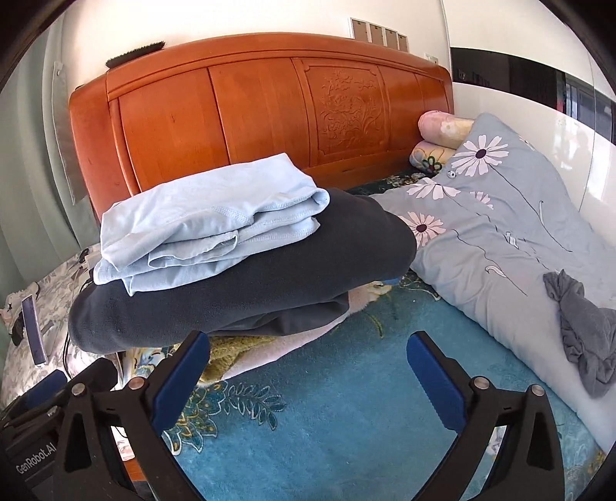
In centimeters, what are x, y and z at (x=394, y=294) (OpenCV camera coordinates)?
(17.7, 5.9, 45.3)

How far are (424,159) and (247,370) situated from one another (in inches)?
40.81

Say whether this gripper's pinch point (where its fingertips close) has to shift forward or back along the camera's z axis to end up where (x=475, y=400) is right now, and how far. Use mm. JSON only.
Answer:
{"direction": "back", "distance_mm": 73}

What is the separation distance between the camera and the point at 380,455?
0.751ft

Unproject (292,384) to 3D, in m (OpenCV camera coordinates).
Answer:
(-0.022, 0.183, 0.331)

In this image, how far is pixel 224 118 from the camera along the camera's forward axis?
0.50m

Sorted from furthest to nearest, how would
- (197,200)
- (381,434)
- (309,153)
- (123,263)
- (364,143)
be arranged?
(364,143) → (309,153) → (381,434) → (197,200) → (123,263)

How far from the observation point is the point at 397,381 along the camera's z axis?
12.41 inches

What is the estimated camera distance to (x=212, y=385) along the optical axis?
32.7 centimetres

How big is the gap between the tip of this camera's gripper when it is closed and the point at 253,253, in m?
0.11

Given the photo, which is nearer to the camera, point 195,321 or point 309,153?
point 195,321

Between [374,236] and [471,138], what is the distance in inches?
30.56

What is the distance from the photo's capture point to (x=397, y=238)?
261mm

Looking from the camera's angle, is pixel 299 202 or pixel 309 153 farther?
pixel 309 153

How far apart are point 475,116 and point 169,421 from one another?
1866 mm

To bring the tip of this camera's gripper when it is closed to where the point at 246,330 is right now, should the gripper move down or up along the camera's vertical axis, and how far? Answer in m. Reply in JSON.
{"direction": "down", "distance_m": 0.035}

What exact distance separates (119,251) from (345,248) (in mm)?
218

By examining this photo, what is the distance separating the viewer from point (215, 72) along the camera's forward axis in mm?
439

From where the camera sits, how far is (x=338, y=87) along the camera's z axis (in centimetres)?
62.0

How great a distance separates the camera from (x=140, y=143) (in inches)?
16.61

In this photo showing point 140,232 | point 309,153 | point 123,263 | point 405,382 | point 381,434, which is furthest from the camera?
point 309,153

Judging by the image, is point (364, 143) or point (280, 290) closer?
point (280, 290)

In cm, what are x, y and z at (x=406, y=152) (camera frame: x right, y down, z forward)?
(45.1, -50.9, 91.7)

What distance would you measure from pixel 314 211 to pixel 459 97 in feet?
5.70

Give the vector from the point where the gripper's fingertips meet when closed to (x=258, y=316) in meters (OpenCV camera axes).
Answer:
(-0.052, 0.017, 0.112)

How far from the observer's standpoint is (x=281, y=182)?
0.26 meters

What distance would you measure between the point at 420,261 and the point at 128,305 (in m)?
0.50
